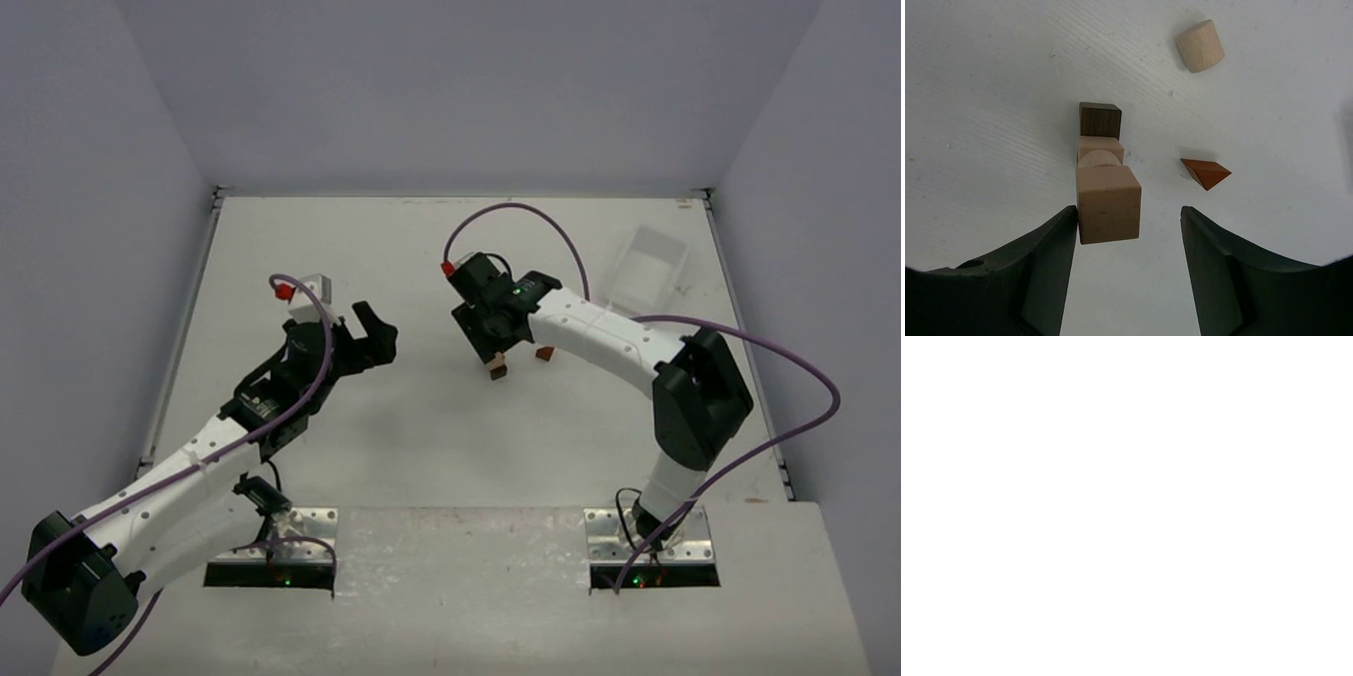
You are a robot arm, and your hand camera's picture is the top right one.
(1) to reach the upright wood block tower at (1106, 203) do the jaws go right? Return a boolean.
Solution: false
